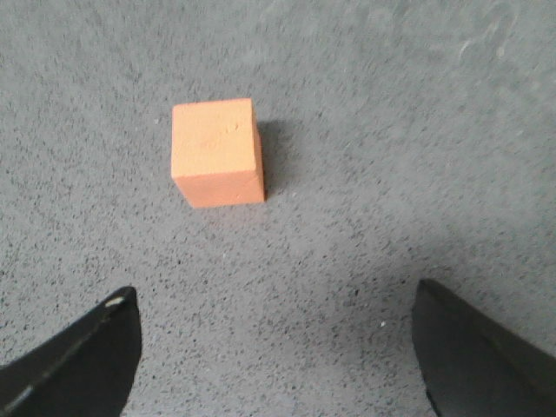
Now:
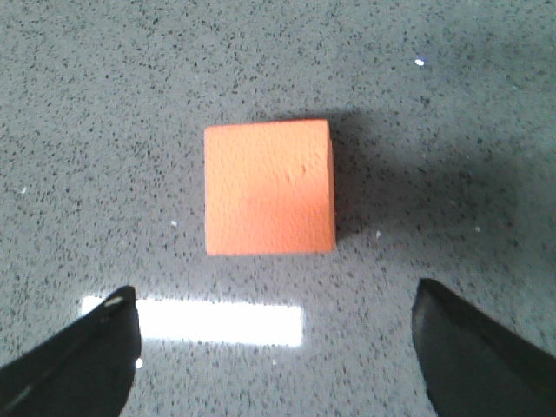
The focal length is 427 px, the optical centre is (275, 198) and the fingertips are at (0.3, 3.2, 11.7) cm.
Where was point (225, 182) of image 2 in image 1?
[185, 134]
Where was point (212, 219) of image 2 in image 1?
[176, 156]
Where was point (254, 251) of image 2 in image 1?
[204, 173]
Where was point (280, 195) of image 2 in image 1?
[221, 141]
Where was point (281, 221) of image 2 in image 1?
[222, 155]
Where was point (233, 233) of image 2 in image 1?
[190, 163]
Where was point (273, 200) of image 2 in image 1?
[217, 143]
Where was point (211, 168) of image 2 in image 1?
[176, 126]
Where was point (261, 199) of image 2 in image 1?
[209, 143]
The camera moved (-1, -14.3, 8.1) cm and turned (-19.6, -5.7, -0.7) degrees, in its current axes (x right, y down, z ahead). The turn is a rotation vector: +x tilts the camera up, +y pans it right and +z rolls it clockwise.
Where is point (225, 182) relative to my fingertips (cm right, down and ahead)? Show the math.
Match in image 1: (185, 134)
Lens distortion: small
Without the rotation = (185, 134) rotated by (19.6, 5.7, 0.7) degrees = (223, -29)
Shift in y = -29 - 182 = -211 px
Pixels from centre = -29 - 198 = -227 px
Depth = (focal length * move down - pixels from centre * move ahead) / shift = (427 * (-14.3) - (-227) * 8.1) / (-211) = (-6106.1 - (-1838.7)) / (-211) = -4267.4 / (-211) = 20.2 cm
Right of the camera = (x - centre x) * depth / focal length = (225 - 275) * 20.2 / 427 = -2.4 cm
Down from the camera = (y - centre y) * depth / focal length = (182 - 198) * 20.2 / 427 = -0.8 cm
From the fingertips = (right, down, depth) - fingertips = (-2.4, -0.8, 20.2) - (0.3, 3.2, 11.7) = (-2.7, -4.0, 8.5) cm
Would closing now pinch that exact spot? no
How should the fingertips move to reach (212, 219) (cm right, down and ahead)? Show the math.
Match in image 1: (176, 156)
Lens distortion: small
Without the rotation = (176, 156) rotated by (19.6, 5.7, 0.7) degrees = (214, -2)
Shift in y = -2 - 219 = -221 px
Pixels from centre = -2 - 198 = -200 px
Depth = (focal length * move down - pixels from centre * move ahead) / shift = (427 * (-14.3) - (-200) * 8.1) / (-221) = (-6106.1 - (-1620)) / (-221) = -4486.1 / (-221) = 20.3 cm
Right of the camera = (x - centre x) * depth / focal length = (212 - 275) * 20.3 / 427 = -3.0 cm
Down from the camera = (y - centre y) * depth / focal length = (219 - 198) * 20.3 / 427 = 1.0 cm
From the fingertips = (right, down, depth) - fingertips = (-3.0, 1.0, 20.3) - (0.3, 3.2, 11.7) = (-3.3, -2.2, 8.6) cm
Would closing now pinch that exact spot? no
